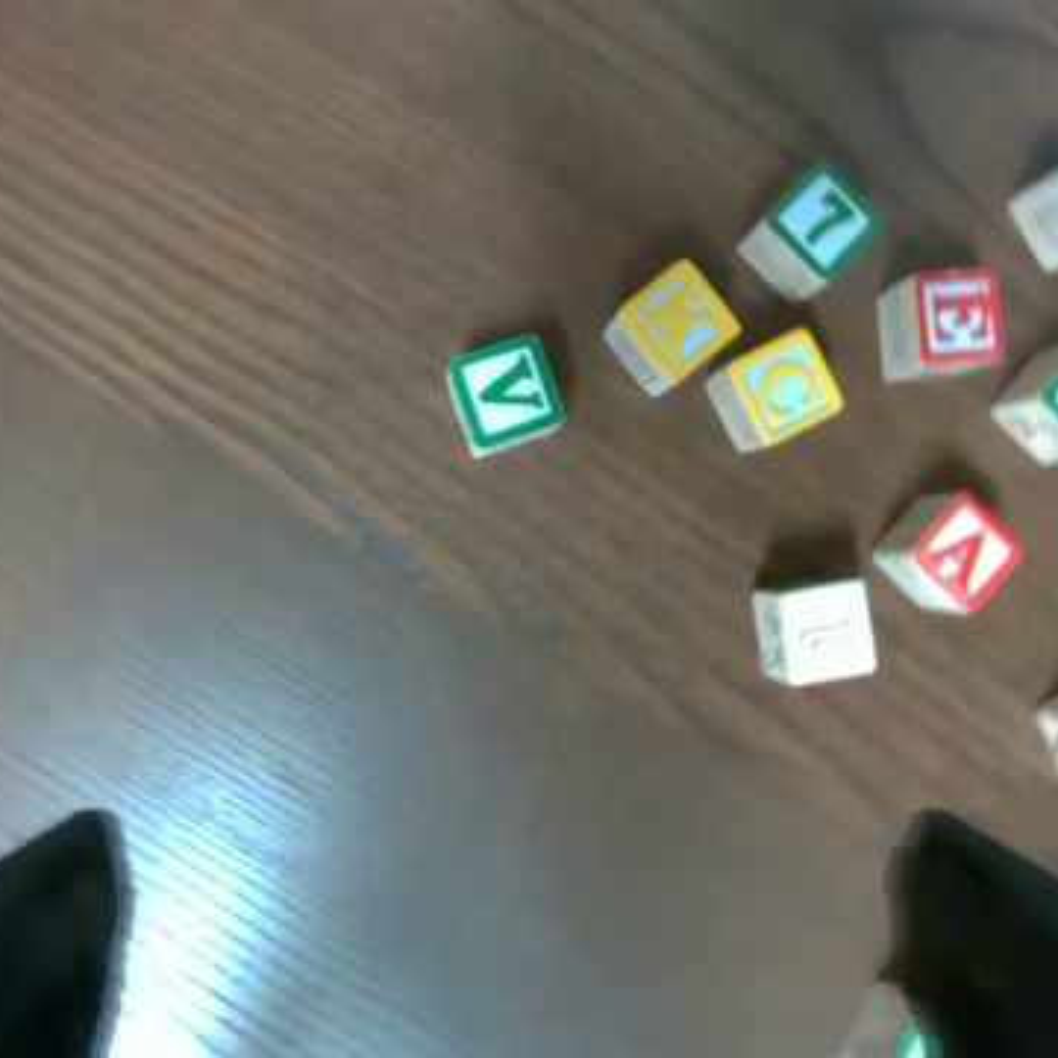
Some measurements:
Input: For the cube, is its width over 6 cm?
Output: No
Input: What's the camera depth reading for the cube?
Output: 31.2 cm
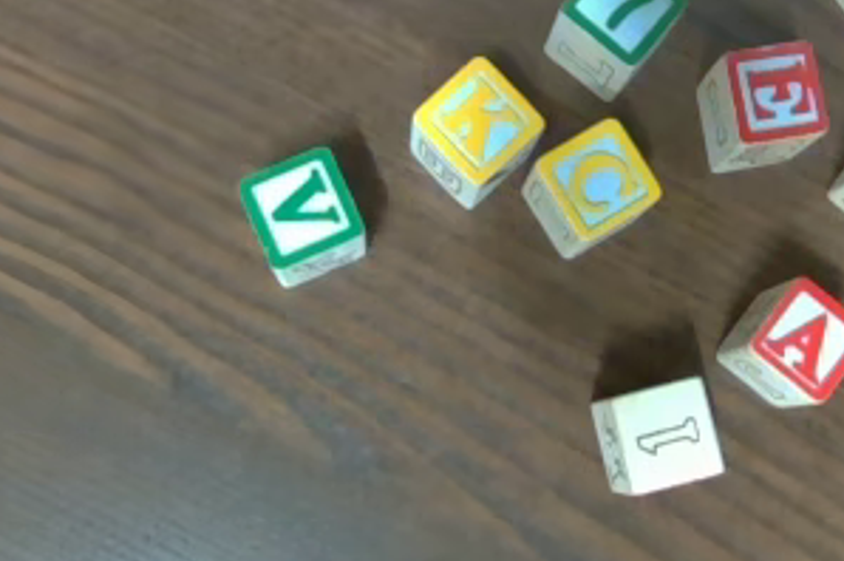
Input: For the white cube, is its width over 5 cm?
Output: No
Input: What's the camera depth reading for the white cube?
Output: 27.7 cm
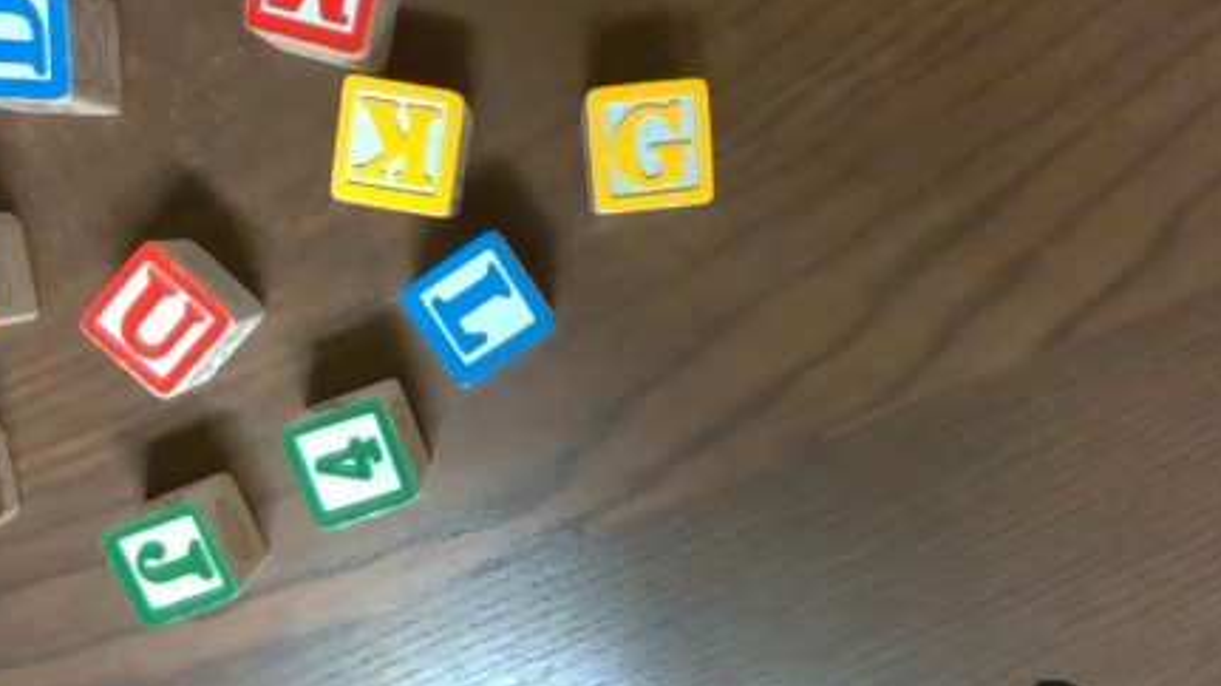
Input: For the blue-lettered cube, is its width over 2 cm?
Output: Yes
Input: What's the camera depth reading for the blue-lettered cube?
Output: 23.8 cm
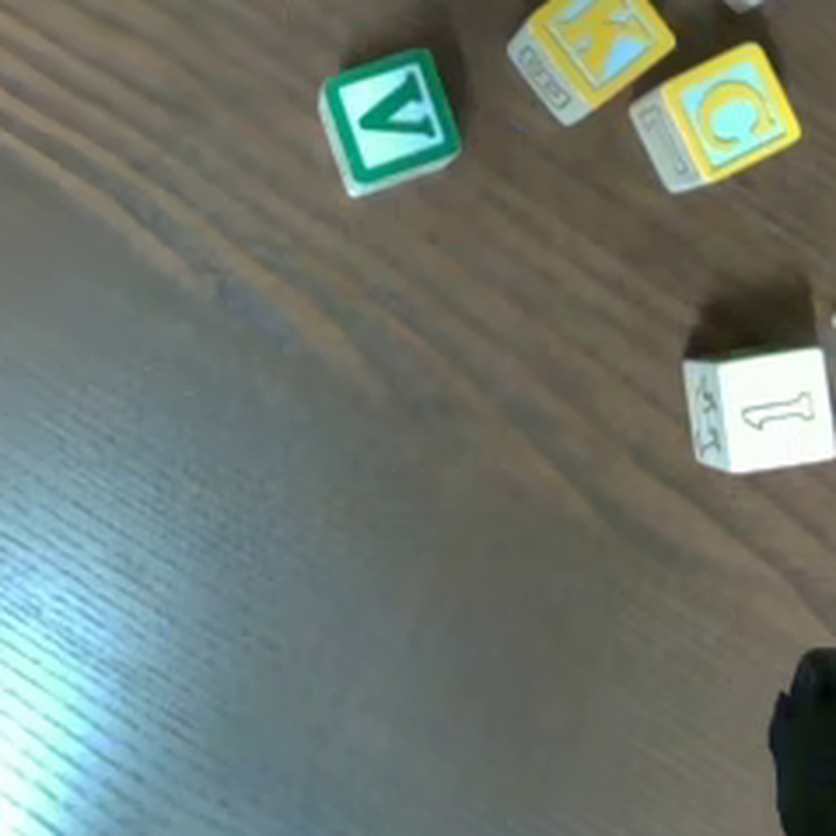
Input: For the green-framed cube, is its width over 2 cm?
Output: Yes
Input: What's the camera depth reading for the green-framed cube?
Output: 30.2 cm
